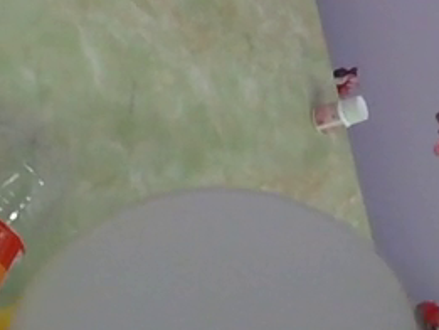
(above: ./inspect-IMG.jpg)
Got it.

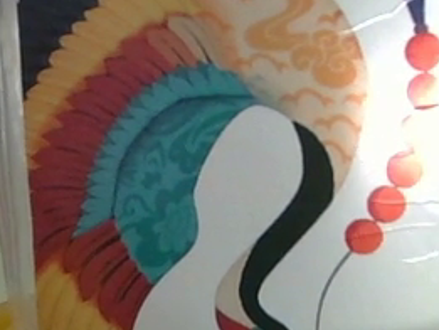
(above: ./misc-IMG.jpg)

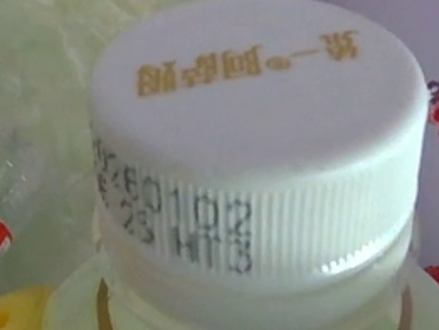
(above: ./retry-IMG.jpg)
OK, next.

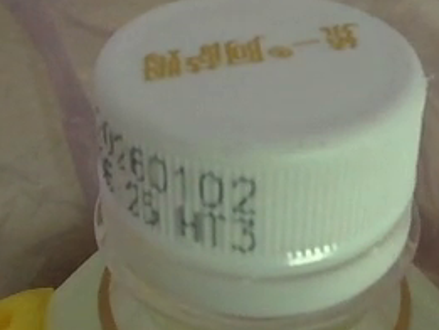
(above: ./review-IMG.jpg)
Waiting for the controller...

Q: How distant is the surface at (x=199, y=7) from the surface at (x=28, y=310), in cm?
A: 4.1 centimeters
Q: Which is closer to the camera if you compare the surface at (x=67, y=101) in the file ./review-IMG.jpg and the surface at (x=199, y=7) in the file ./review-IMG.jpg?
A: the surface at (x=199, y=7) in the file ./review-IMG.jpg
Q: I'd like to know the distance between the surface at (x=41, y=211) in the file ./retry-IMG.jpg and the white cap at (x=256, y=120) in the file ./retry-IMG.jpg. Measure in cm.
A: 34.5 centimeters
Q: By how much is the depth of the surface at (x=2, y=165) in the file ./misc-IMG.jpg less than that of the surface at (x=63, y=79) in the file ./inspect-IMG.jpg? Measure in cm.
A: 32.6 centimeters
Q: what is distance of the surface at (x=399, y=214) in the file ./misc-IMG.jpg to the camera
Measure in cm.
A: 6.0 centimeters
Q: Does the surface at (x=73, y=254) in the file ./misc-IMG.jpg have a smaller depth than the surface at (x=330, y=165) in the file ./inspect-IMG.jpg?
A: yes
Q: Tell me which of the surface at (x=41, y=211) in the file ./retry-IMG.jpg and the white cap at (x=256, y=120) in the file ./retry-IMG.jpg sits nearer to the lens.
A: the white cap at (x=256, y=120) in the file ./retry-IMG.jpg
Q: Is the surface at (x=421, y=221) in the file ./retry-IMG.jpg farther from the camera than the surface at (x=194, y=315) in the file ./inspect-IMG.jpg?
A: yes
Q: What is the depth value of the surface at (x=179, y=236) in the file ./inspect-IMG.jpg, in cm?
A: 7.7 centimeters
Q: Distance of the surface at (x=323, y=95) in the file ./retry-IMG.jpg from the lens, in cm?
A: 6.6 centimeters
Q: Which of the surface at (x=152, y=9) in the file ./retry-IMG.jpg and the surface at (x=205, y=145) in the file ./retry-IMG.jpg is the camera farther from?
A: the surface at (x=152, y=9) in the file ./retry-IMG.jpg
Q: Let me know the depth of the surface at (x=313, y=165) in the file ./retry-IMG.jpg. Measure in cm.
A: 6.0 centimeters
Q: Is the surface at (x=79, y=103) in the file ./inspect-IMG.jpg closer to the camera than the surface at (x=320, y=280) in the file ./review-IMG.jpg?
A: no
